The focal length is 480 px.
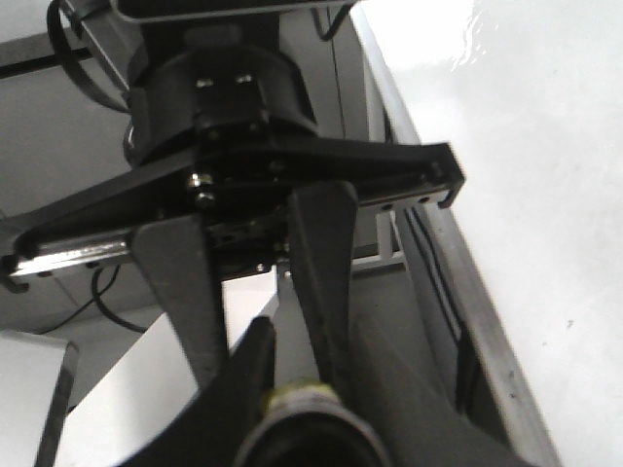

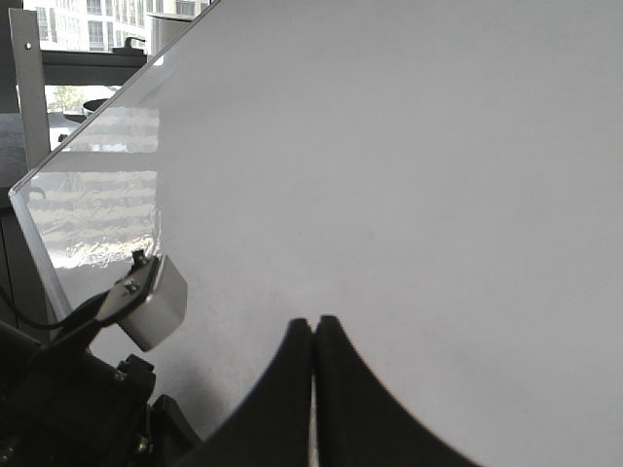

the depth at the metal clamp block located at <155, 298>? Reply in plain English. It's roughly 0.228 meters from the lens.
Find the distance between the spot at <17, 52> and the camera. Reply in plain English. The spot at <17, 52> sits about 0.740 meters away.
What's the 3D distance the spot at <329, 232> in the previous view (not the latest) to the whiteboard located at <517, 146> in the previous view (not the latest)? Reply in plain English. Around 0.236 meters.
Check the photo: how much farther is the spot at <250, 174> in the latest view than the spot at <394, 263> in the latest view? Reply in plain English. 0.157 meters.
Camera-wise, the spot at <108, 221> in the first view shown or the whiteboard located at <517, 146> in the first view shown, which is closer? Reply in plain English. It's the spot at <108, 221> in the first view shown.
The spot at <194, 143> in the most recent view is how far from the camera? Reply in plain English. The spot at <194, 143> in the most recent view sits about 0.613 meters away.
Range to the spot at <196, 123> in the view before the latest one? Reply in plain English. 0.137 meters, roughly.
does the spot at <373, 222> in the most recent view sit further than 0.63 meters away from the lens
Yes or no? No
